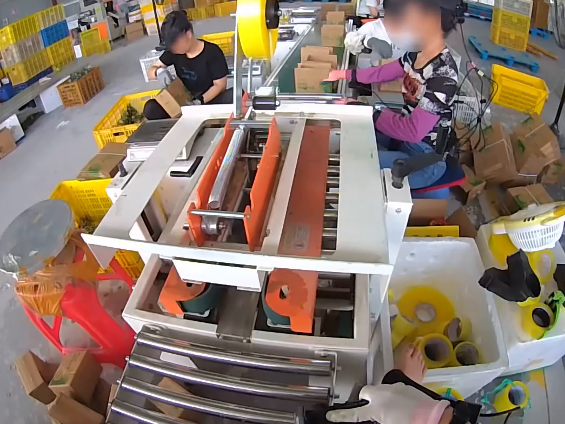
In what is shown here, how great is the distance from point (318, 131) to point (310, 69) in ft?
2.847

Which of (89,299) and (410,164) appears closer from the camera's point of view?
(410,164)

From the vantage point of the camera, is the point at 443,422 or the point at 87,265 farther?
the point at 87,265

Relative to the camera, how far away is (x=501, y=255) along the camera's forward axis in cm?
95.7

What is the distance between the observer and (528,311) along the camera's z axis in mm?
772

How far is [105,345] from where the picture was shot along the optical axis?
989 mm

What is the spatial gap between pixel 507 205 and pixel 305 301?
5.276 feet

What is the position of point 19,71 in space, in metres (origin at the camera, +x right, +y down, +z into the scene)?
(-4.806, -2.505, 4.184)

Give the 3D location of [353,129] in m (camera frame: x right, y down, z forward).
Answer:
(0.172, -0.201, 0.778)

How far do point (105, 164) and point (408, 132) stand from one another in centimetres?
142.8

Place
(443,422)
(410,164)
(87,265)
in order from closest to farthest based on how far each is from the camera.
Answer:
(443,422)
(410,164)
(87,265)

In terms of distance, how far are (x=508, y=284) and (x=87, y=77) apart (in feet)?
16.133

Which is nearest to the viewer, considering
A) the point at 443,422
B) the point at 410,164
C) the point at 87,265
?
the point at 443,422

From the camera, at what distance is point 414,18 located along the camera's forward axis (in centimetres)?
104.5

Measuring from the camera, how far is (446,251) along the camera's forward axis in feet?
3.535

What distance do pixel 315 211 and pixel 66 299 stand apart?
780mm

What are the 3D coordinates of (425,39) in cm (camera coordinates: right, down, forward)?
(56.3, -67.1, 108.1)

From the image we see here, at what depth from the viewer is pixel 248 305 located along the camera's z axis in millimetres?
676

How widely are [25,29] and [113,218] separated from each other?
6476mm

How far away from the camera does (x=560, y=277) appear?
0.820 meters

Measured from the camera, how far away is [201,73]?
1993mm

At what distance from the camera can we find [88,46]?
6.831m
